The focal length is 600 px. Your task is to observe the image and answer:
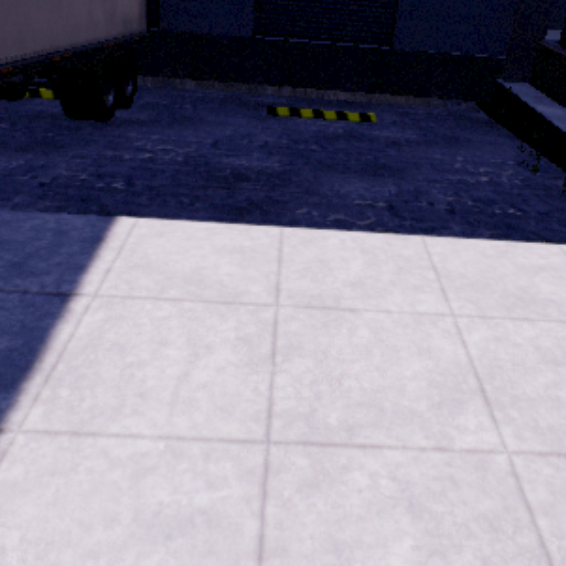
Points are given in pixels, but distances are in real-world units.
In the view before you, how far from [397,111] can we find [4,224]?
9.79 m

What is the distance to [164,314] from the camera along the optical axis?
409 cm

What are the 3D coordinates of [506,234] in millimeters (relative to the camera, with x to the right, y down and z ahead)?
(2608, -589, 6820)

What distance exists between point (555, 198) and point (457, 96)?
567cm

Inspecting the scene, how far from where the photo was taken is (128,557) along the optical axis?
264 cm

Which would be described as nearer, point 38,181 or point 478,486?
point 478,486

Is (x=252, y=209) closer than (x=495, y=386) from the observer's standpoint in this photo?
No

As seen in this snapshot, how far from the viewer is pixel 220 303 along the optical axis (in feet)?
13.9

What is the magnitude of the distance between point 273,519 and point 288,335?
53.7 inches

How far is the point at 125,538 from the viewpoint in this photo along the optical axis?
271 centimetres

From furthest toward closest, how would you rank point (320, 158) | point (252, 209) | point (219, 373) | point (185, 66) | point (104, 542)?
point (185, 66)
point (320, 158)
point (252, 209)
point (219, 373)
point (104, 542)

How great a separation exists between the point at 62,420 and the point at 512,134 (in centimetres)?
1080

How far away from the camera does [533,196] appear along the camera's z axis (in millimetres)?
8130

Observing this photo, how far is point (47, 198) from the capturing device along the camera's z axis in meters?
6.98

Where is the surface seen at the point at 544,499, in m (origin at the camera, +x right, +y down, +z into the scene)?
(1.27, 1.03, 2.95)

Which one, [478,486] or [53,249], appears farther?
[53,249]

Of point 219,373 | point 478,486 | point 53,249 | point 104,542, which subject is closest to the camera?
point 104,542

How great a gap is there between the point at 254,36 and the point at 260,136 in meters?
3.50

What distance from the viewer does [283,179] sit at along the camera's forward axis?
8114mm

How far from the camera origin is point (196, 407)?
3.38 m

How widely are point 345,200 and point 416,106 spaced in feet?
23.9

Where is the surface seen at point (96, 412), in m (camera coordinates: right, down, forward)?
(-0.97, 0.66, 3.32)

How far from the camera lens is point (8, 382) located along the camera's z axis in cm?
348
